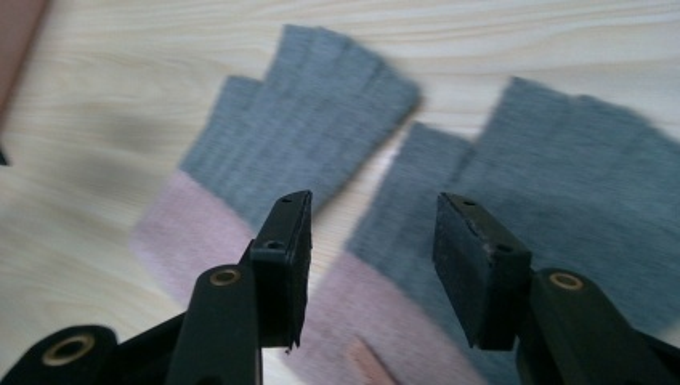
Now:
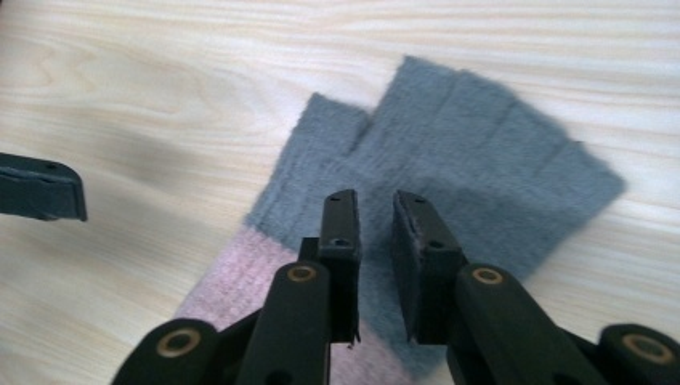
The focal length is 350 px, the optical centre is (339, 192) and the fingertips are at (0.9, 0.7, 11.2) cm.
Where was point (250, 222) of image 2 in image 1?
[184, 169]
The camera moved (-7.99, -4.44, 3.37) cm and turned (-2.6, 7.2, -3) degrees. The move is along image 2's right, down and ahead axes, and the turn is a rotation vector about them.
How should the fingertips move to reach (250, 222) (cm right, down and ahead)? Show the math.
Match in image 1: (184, 169)
Lens distortion: small
Corrected for the turn = (184, 169) rotated by (2.6, -7.2, 3) degrees = (129, 141)
Parallax in x = 129 - 250 = -121 px
Pixels from centre = 129 - 339 = -210 px
Depth = (focal length × move right - pixels from centre × move ahead) / parallax = (350 × (-7.99) - (-210) × 3.37) / (-121) = (-2796.5 - (-707.7)) / (-121) = -2088.8 / (-121) = 17.3 cm
Right of the camera = (x - centre x) × depth / focal length = (250 - 339) × 17.3 / 350 = -4.4 cm
Down from the camera = (y - centre y) × depth / focal length = (222 - 192) × 17.3 / 350 = 1.5 cm
From the fingertips = (right, down, depth) - fingertips = (-4.4, 1.5, 17.3) - (0.9, 0.7, 11.2) = (-5.3, 0.8, 6.1) cm
Is that point where the fingertips would close? no
